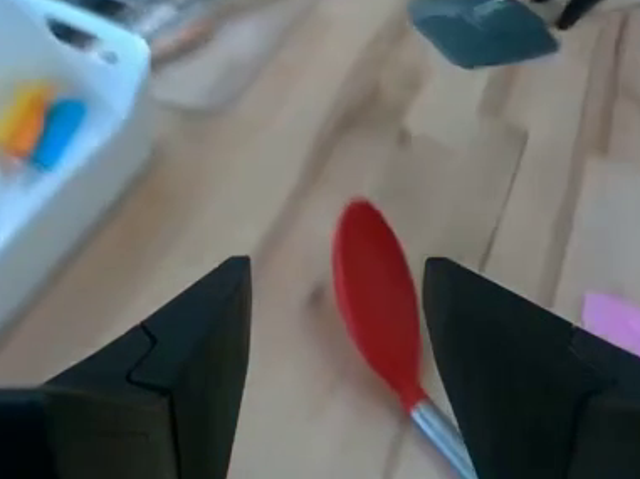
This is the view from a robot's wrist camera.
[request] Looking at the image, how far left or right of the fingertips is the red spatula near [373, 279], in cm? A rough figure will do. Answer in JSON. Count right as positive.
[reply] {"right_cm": 3}
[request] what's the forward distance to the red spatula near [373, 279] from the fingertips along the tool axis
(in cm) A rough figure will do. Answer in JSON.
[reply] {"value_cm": 16}
